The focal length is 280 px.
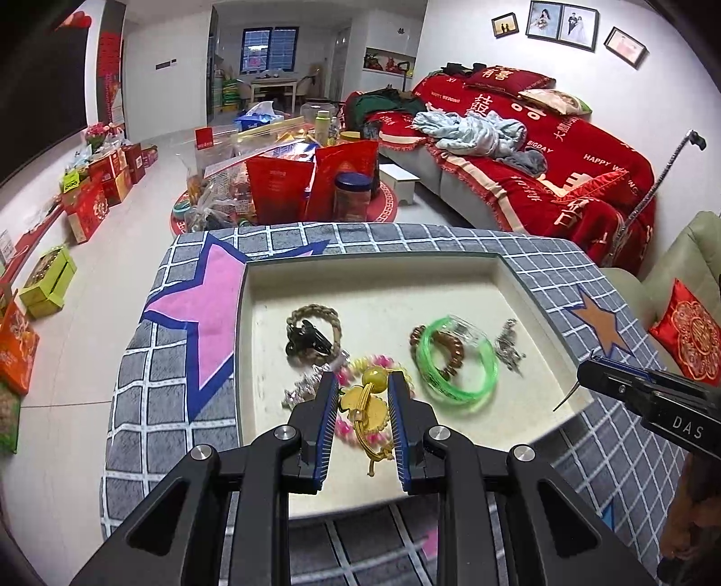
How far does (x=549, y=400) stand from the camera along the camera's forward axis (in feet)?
0.706

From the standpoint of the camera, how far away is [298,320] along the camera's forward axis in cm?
24.3

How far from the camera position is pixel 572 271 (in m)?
0.403

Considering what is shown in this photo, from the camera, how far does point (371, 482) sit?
0.159 m

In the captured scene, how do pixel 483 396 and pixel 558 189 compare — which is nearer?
pixel 483 396

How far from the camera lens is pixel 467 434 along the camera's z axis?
0.617 feet

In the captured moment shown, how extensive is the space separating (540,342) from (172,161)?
3.263 metres

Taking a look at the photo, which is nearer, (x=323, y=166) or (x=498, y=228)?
(x=323, y=166)

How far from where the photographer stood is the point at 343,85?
12.313 feet

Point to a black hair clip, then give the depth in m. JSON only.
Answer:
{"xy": [306, 340], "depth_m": 0.211}

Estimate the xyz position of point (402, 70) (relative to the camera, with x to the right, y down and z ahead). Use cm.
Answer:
(61.2, -376.0, 316.2)

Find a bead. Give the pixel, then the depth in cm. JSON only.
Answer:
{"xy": [367, 400], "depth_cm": 12.4}

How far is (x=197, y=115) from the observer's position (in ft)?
9.549

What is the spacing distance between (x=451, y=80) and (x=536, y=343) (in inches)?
106.83

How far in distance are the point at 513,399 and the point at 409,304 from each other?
137 mm

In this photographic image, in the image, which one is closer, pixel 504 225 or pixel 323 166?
pixel 323 166

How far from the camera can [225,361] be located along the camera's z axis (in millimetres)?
206

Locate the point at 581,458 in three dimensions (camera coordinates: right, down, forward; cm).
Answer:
(20.6, 14.1, 17.3)

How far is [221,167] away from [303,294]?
1.410ft
